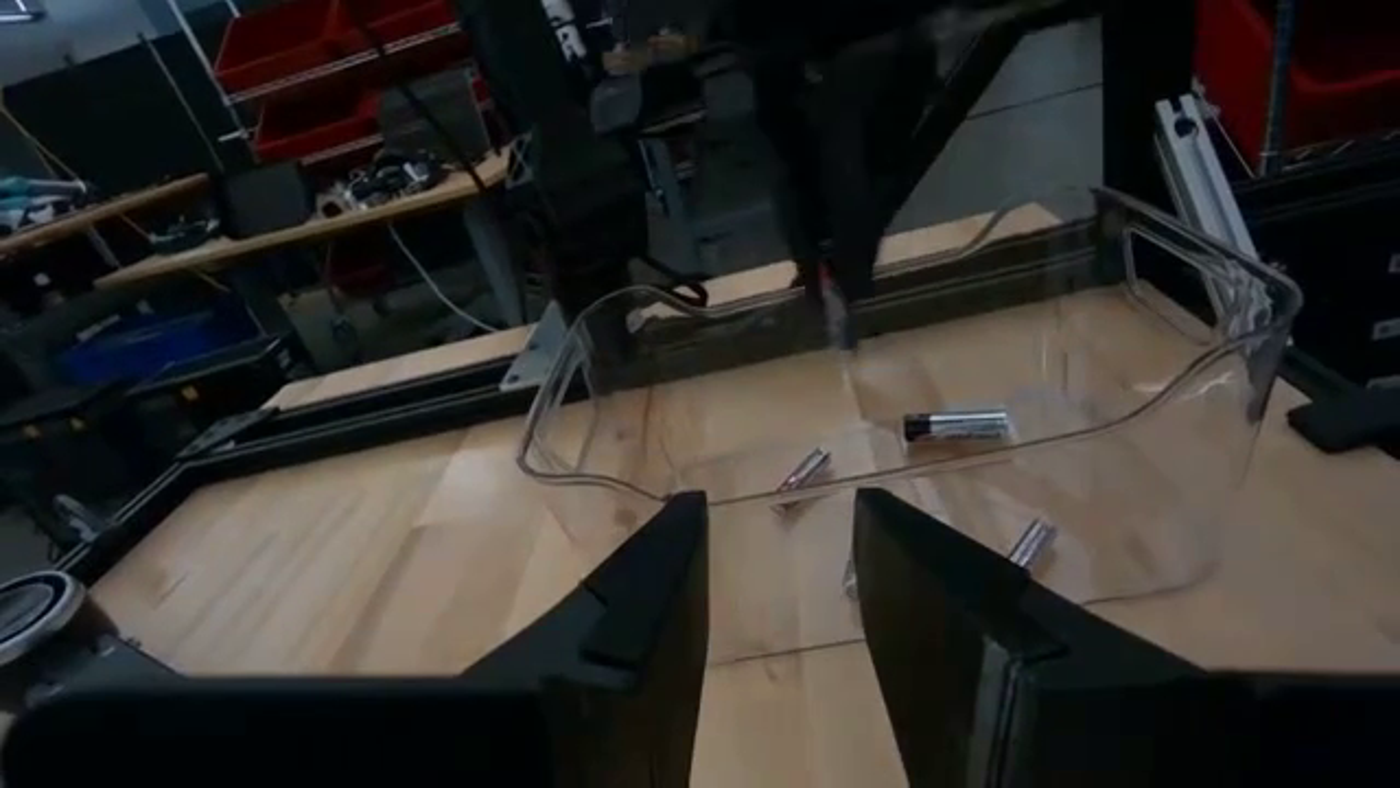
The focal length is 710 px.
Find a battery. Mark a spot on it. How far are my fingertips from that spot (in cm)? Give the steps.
Where the fingertips would meet: at (770, 524), depth ≈ 11.0 cm
Battery: at (954, 425), depth ≈ 35.2 cm
Ahead = object depth − fingertip depth = 35.2 − 11.0 = 24.2 cm
Right of the fingertips ≈ 11.4 cm
Down from the fingertips ≈ -0.6 cm
Distance = √(ahead² + right² + down²) = √(24.2² + 11.4² + (-0.6)²) = 26.8 cm
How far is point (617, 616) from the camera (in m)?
0.07
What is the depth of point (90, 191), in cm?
331.3
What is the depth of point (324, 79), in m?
3.08
